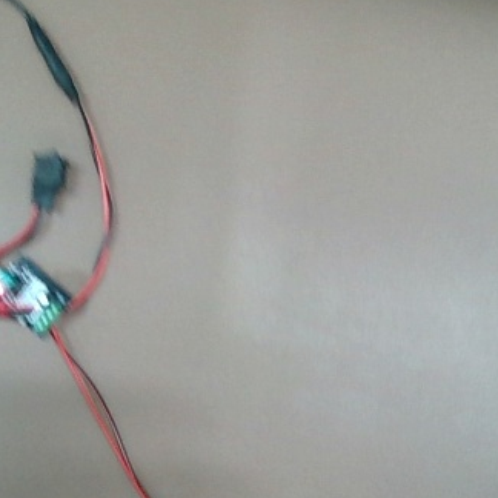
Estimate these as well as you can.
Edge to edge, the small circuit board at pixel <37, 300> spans 0.03 m.
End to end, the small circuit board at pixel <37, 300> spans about 0.05 m.
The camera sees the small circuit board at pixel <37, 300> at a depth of 0.40 m.
